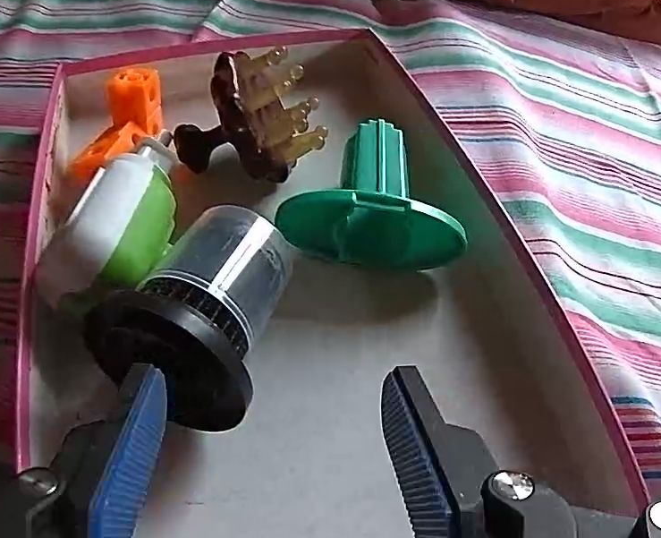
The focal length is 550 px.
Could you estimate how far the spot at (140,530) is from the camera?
6.2 in

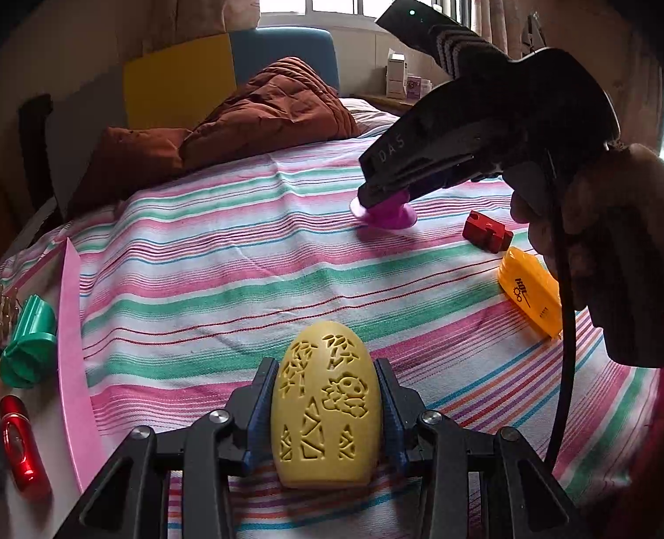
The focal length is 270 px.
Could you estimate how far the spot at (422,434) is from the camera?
2.6 in

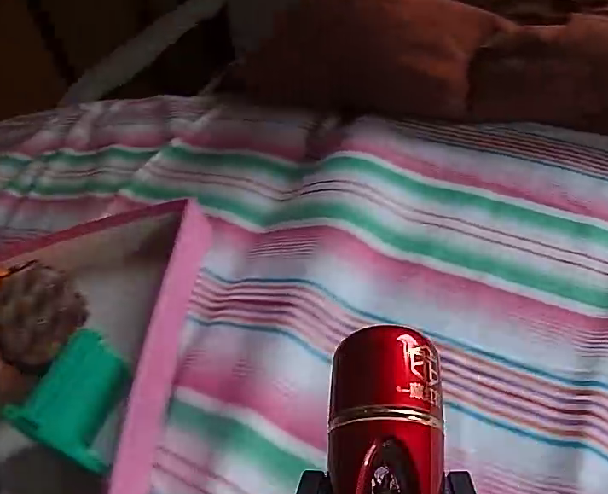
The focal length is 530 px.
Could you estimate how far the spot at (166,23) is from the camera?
35.4 in

